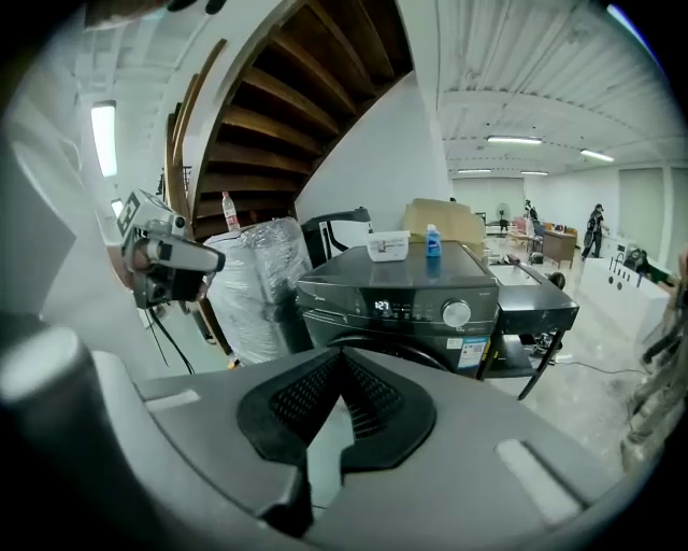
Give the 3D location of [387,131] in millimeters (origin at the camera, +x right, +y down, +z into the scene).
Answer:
(446, -1440, 1352)

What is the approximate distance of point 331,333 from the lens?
0.53 m

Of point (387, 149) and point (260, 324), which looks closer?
point (260, 324)

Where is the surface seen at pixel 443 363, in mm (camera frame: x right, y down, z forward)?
(274, 256, 373)

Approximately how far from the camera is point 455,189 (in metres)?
4.84

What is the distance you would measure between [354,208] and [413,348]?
1.69 m

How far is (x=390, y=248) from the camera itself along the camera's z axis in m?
0.56

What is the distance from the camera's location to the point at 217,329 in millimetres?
1292

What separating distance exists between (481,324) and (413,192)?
1.60 m

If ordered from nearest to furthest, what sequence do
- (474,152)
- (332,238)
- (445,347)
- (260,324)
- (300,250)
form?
(445,347) < (260,324) < (300,250) < (332,238) < (474,152)

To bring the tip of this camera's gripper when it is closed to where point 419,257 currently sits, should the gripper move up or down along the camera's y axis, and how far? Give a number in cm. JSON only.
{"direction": "up", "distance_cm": 10.1}

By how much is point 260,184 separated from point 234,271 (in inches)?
45.22

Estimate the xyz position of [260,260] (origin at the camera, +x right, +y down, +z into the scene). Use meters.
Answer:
(-0.416, -0.049, 0.753)

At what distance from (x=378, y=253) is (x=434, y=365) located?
1.298ft

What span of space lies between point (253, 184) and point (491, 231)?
7353mm

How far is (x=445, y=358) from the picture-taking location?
0.37 meters

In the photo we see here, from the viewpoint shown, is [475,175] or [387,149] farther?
[475,175]

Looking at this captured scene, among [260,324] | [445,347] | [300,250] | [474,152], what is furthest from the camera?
[474,152]

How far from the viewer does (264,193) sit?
163.4 cm

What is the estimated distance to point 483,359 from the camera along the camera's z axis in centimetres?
33.4

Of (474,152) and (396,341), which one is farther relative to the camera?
(474,152)

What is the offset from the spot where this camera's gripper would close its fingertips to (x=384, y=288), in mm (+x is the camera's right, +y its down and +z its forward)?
(105, -8, 285)

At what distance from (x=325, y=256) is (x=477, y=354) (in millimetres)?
1314

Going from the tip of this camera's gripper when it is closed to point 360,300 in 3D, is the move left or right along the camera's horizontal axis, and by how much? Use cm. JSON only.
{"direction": "right", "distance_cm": 5.1}

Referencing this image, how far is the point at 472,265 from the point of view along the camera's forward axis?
409 mm

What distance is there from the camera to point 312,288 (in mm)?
514

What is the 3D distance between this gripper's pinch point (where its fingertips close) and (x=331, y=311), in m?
0.40
